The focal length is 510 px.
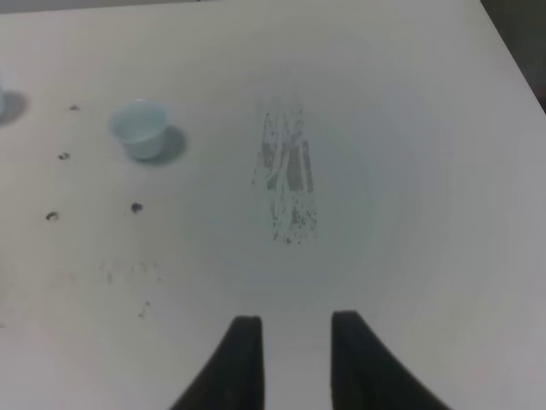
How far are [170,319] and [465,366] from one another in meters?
0.22

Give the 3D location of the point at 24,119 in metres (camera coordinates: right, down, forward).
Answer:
(-0.259, -0.094, 0.546)

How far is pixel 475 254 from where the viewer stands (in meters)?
0.42

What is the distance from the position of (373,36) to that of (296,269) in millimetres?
345

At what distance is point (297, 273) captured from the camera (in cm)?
41.5

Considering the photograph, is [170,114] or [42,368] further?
[170,114]

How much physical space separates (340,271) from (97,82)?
0.36 m

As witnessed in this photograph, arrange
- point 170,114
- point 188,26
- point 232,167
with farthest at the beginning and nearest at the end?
1. point 188,26
2. point 170,114
3. point 232,167

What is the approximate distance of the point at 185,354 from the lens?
0.10 metres

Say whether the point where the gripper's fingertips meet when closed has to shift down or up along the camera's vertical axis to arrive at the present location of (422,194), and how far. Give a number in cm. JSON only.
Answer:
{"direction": "up", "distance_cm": 4.3}

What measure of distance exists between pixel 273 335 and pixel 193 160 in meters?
0.20

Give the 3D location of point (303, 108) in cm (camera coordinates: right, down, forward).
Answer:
(3.4, -10.6, 54.4)

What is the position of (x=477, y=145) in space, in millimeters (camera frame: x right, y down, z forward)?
(200, -61, 502)

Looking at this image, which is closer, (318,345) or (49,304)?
(318,345)

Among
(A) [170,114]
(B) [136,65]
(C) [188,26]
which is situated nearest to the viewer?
(A) [170,114]

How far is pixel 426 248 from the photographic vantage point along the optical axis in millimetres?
428

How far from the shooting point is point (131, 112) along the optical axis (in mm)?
489

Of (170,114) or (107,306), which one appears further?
(170,114)

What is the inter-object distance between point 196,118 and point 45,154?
15.2 cm

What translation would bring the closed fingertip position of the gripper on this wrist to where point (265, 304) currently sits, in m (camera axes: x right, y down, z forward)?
(-0.009, 0.044, 0.279)

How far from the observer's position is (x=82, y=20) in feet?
2.18

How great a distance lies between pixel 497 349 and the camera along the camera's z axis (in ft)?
1.22

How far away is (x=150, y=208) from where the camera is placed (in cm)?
46.2

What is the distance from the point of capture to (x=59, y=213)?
1.515 feet

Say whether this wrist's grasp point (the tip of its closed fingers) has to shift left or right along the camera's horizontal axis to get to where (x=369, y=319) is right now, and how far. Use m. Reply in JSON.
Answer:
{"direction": "right", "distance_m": 0.069}

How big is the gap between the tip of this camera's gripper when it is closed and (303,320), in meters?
0.28

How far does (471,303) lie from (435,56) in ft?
1.04
